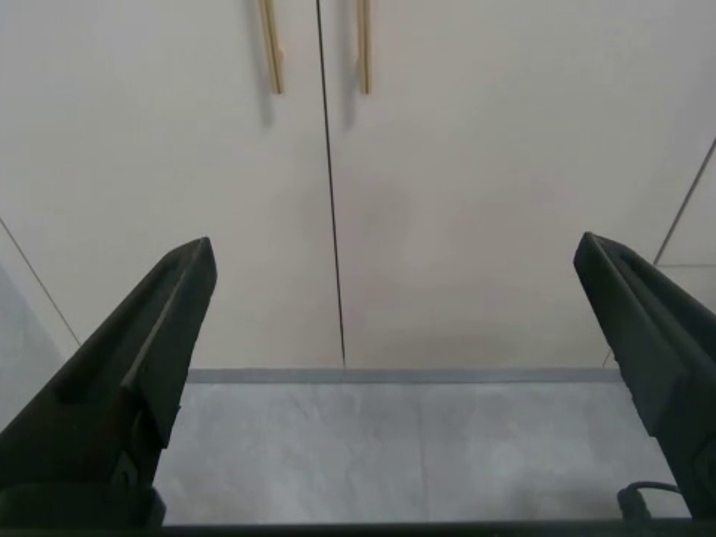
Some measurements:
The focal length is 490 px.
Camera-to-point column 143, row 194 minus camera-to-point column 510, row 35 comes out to 4.5 inches.
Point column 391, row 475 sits 27.5 inches from the camera.
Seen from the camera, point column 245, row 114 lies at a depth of 18.0 inches.
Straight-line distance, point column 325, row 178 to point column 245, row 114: 3.9 inches.
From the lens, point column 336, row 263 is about 22.9 inches away.
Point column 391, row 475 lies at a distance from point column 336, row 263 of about 13.3 inches.
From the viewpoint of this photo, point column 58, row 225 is 21.6 inches away.
